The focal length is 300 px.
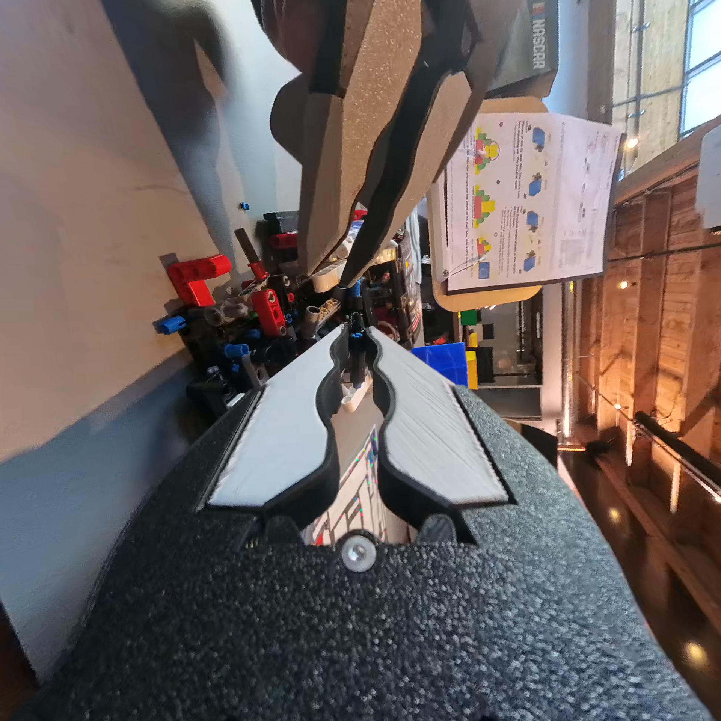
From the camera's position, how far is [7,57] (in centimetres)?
7.9

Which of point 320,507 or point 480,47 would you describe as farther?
point 480,47

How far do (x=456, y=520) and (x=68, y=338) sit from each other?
11.4 centimetres

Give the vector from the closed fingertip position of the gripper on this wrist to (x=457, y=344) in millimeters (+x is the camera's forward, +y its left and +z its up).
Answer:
(295, -145, 10)

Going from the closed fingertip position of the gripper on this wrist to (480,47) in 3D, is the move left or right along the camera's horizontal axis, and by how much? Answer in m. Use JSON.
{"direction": "right", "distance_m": 0.050}

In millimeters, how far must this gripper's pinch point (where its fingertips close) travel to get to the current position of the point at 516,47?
656

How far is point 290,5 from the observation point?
0.329 feet

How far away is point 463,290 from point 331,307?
0.466 m

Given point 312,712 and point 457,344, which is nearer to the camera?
point 312,712

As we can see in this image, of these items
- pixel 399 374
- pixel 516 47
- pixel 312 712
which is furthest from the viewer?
pixel 516 47

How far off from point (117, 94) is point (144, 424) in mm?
114

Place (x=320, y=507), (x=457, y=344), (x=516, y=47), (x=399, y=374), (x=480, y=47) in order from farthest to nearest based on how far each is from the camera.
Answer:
(x=516, y=47), (x=457, y=344), (x=480, y=47), (x=399, y=374), (x=320, y=507)

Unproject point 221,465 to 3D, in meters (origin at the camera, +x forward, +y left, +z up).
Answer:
(0.071, 0.033, -0.025)

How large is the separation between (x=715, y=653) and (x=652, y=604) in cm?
51.2

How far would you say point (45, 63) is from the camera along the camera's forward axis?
3.38 inches

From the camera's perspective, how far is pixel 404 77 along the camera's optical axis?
0.352 ft

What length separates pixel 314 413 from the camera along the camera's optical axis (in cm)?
8.6

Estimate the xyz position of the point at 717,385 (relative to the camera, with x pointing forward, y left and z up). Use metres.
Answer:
(3.538, -4.179, -0.296)

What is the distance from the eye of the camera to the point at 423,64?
131mm

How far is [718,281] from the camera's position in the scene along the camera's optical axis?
3.359 metres

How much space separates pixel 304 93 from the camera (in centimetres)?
12.0

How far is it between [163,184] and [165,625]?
139 millimetres

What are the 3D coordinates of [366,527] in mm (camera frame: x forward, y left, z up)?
(306, -6, -169)

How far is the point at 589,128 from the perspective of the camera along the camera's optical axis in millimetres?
573

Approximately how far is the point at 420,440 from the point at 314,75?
0.119m

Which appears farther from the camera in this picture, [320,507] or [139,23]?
[139,23]

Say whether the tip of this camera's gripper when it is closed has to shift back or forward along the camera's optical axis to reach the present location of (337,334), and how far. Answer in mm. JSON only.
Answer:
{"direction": "back", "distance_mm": 29}
